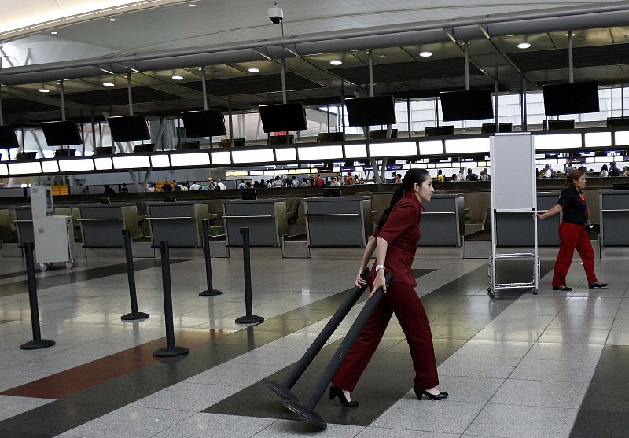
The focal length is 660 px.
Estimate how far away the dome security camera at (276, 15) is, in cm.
1206.2
